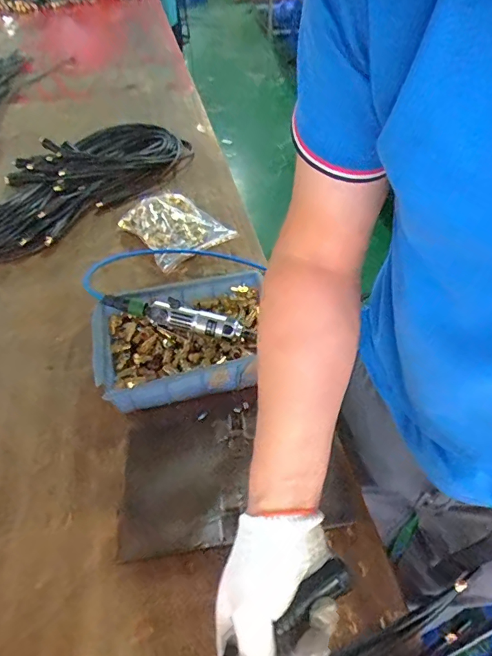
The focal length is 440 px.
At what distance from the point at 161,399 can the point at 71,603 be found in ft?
0.891

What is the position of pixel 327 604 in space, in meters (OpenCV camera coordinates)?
(0.063, 0.214, 0.343)

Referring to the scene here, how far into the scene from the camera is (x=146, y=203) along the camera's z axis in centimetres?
102.1

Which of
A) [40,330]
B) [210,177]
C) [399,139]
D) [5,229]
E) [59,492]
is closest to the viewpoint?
[399,139]

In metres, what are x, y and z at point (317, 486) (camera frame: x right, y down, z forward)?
(0.062, 0.137, 0.385)

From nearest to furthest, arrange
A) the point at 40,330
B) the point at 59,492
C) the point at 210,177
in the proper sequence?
1. the point at 59,492
2. the point at 40,330
3. the point at 210,177

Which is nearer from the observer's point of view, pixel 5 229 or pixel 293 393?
pixel 293 393

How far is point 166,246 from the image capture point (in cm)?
95.5

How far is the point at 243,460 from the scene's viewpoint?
627 mm

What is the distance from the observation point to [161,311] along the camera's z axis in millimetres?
725

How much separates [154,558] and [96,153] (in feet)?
3.489

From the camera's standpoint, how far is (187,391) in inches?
27.01

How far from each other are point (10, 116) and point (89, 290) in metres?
1.113

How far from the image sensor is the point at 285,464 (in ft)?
1.235

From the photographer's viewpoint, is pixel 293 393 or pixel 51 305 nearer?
pixel 293 393

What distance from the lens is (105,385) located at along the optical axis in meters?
0.650

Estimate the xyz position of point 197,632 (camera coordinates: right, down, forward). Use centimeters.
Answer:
(-5.3, 33.4, 48.8)

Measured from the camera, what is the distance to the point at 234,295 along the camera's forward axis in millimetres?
807

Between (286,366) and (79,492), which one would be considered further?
(79,492)

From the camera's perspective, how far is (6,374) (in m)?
0.750

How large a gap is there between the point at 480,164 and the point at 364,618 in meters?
0.497

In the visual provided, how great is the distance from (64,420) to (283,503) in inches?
17.69

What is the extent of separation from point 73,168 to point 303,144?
3.229 feet
